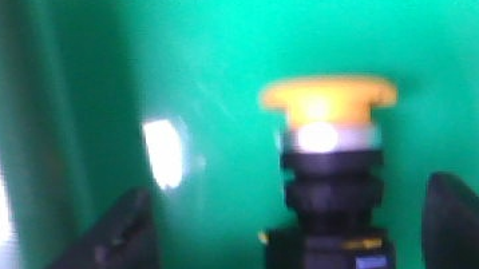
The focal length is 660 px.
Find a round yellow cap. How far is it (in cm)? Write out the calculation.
Pixel: (336, 98)
Endpoints: (328, 77), (330, 122)
Apparent size = √((330 − 328)² + (122 − 77)²) = 45 px
True size ≈ 1.1 cm
Distance from the camera = focal length × true size ÷ apparent size = 660 × 1.1 ÷ 45 = 16.1 cm
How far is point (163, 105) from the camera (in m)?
0.200
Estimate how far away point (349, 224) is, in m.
0.156
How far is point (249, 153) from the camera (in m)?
0.200
